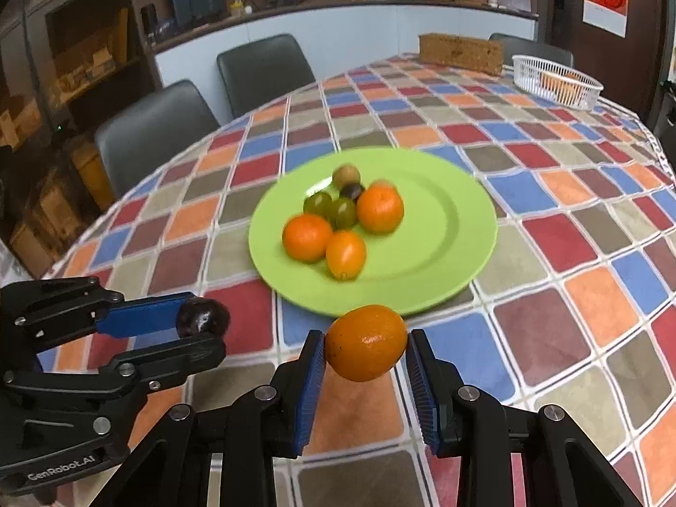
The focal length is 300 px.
[request] If the white basket at pixel (556, 82) were shoved to the left across the picture, would it head toward the middle or the edge?
[reply] the middle
[request] To tow the wicker box at pixel (477, 55) toward the nearer side edge of the picture, do you pull it right?
[reply] yes
